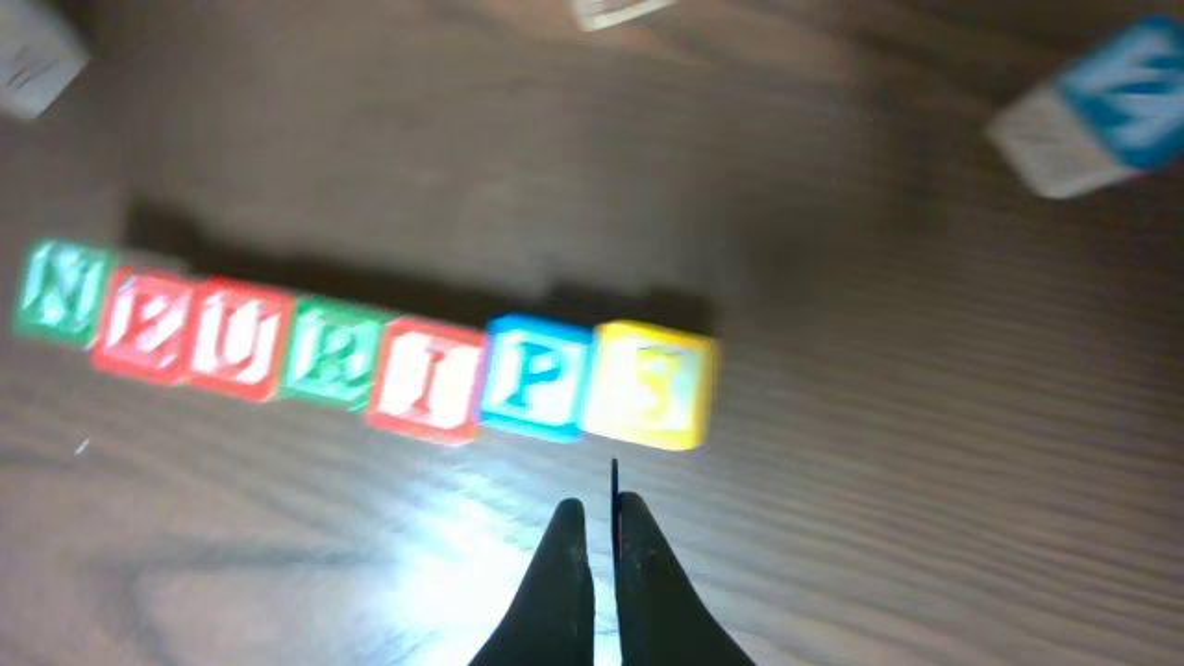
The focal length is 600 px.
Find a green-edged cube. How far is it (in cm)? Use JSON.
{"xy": [67, 269], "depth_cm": 18.1}
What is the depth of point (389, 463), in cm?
19.9
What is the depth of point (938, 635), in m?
0.178
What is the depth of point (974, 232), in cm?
17.8
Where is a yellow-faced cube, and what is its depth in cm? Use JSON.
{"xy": [648, 406], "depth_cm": 16.0}
